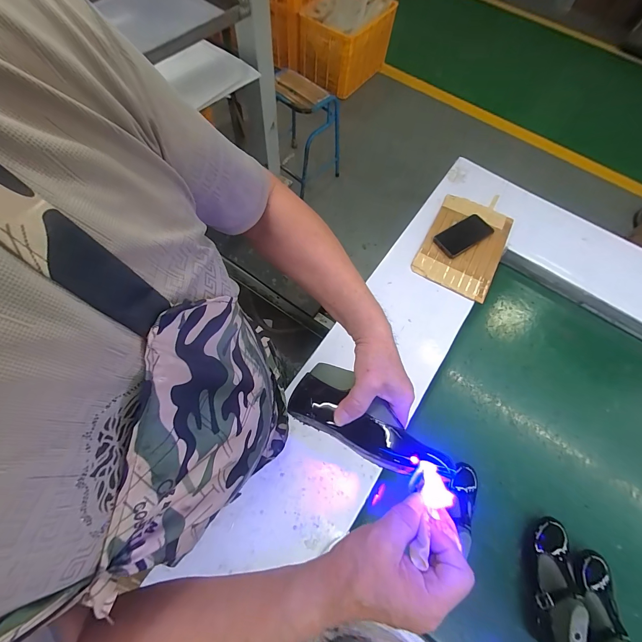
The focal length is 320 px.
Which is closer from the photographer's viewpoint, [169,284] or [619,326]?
[169,284]

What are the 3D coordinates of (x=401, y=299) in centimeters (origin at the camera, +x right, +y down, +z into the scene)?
(19.7, -5.3, 78.2)

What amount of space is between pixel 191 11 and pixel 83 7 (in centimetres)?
106.4

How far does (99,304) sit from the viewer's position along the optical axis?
17.0 cm

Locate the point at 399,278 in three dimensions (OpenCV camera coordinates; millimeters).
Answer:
(198, -107, 808)

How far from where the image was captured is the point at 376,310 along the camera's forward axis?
1.281 feet

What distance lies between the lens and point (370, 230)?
6.530ft

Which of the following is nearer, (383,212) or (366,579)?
(366,579)

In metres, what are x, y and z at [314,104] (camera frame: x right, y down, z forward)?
(-0.035, -1.109, 1.629)

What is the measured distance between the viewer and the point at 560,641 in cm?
53.4

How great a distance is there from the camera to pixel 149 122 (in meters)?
0.203

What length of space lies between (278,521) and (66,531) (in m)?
0.469

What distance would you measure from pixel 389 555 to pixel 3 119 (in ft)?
1.163

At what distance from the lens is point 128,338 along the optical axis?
0.601 ft

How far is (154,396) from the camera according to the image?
0.210 metres

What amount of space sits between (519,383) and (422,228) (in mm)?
459

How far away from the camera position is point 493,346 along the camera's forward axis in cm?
81.2

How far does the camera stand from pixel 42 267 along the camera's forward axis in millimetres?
150

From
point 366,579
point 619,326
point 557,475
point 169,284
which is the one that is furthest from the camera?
point 619,326

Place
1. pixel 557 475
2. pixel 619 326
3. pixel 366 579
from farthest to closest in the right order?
pixel 619 326 > pixel 557 475 > pixel 366 579

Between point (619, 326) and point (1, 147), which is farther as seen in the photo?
point (619, 326)

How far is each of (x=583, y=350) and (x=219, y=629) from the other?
3.126 ft

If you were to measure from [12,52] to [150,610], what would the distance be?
400 millimetres
